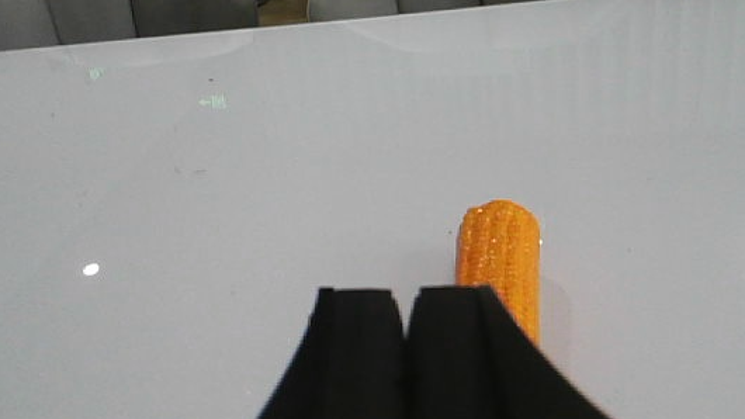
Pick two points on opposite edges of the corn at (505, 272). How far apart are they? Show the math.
Actual size ≈ 4.2 cm
Edge pixels: (456, 272), (539, 272)
Apparent size = 539 - 456 = 83 px
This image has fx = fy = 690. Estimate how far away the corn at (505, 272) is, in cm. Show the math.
Distance from the camera = focal length · actual size / apparent size = 690 · 4.2 / 83 = 34.9 cm
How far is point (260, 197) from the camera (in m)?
0.520
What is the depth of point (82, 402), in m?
0.355
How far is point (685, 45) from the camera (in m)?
0.683
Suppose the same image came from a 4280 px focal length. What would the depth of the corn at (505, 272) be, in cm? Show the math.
Distance from the camera = focal length · actual size / apparent size = 4280 · 4.2 / 83 = 216.6 cm
